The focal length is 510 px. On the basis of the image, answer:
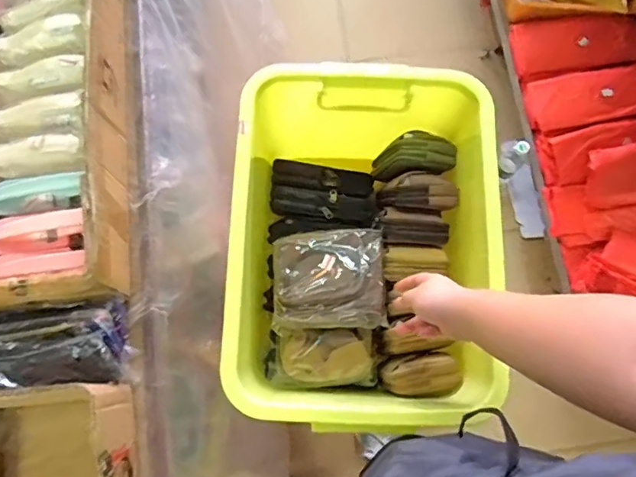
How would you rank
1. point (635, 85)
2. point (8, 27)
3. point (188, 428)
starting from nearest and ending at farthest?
1. point (8, 27)
2. point (188, 428)
3. point (635, 85)

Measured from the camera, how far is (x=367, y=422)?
0.636 meters

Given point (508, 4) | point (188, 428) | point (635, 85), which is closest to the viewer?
point (188, 428)

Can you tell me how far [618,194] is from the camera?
4.141 ft

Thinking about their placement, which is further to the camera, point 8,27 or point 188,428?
point 188,428

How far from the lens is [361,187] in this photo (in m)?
0.892

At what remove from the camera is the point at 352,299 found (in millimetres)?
760

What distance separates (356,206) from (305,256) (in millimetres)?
145

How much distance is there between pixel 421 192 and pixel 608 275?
0.666 meters

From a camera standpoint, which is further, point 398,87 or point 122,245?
point 398,87

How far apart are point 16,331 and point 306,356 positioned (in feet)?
1.289

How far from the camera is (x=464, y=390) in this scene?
0.721m

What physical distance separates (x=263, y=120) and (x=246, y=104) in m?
0.124

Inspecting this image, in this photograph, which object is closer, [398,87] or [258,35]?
[398,87]

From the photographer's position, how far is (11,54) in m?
0.718

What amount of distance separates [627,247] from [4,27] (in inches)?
51.85

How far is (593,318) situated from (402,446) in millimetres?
290

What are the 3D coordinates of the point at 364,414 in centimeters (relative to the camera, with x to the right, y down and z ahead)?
(5.9, 22.3, 64.1)

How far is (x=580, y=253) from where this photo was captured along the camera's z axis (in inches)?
48.31

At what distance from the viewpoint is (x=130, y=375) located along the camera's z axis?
643 millimetres

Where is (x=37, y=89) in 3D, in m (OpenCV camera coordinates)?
(-0.402, -0.214, 0.726)

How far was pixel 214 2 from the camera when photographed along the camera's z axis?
1122 millimetres

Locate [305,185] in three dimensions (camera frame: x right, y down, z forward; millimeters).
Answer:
(-23, -93, 892)
